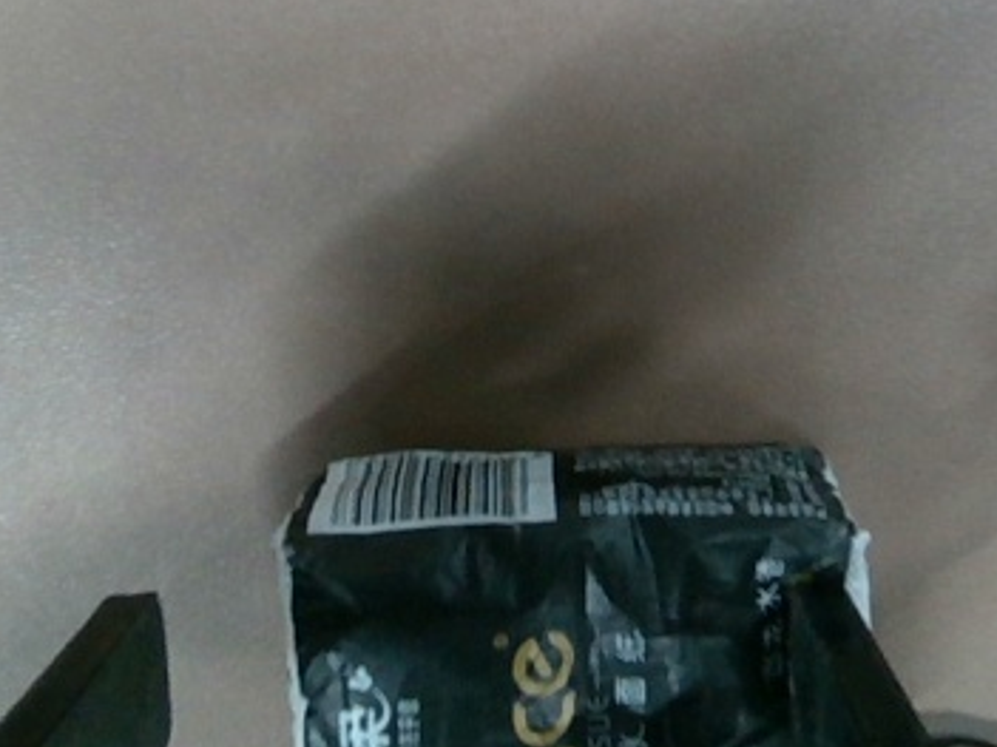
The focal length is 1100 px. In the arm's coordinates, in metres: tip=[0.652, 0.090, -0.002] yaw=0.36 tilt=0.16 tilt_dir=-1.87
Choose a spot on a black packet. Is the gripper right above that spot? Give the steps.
Black packet: pixel (538, 637)
Spot straight below the gripper: (477, 614)
Error right in the image ≈ 0.011 m
Error up in the image ≈ 0.012 m (measured parallel to the ground, though from here the point appears below the landing spot)
Image right, in the arm's axes = (cos(yaw), sin(yaw)) = (cos(0.36), sin(0.36)) = (0.936, 0.352)
Image up, in the arm's axes = (-sin(yaw), cos(yaw)) = (-0.352, 0.936)
Move = error right × image right + error up × image up = 0.011 × (0.936, 0.352) + 0.012 × (-0.352, 0.936) = (0.006, 0.015) m
Goal = tip + move = (0.652, 0.090) + (0.006, 0.015) = (0.658, 0.105) m
Length of the move = √(0.006² + 0.015²) = 0.016 m
Lined up (within 0.02 m)? 0.016 < 0.02, so yes
